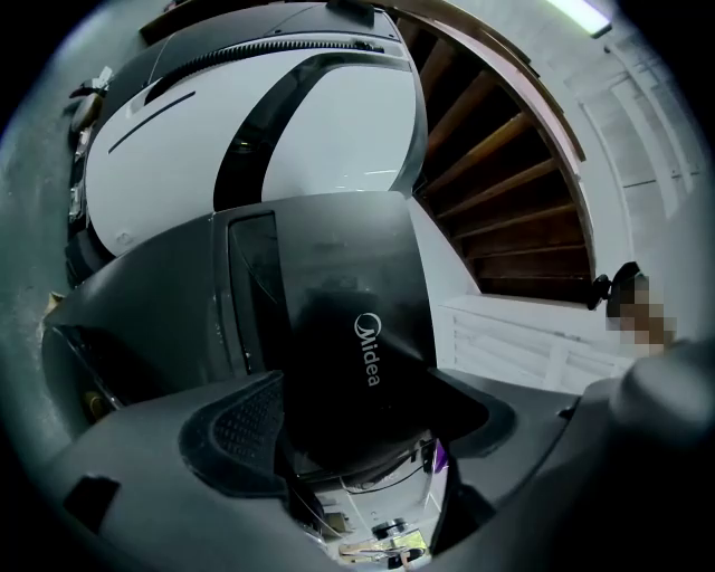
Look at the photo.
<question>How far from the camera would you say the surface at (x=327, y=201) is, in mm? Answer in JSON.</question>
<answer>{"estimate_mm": 104}</answer>
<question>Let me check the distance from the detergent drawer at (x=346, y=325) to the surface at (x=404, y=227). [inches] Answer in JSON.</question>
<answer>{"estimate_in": 3.1}</answer>
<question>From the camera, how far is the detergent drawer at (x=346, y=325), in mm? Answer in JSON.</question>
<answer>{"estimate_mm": 98}</answer>
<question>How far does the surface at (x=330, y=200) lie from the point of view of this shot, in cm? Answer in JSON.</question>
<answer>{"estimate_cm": 10.4}</answer>
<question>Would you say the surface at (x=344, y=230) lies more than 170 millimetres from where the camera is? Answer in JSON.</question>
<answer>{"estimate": false}</answer>
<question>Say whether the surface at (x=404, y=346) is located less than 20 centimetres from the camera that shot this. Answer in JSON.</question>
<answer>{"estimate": true}</answer>
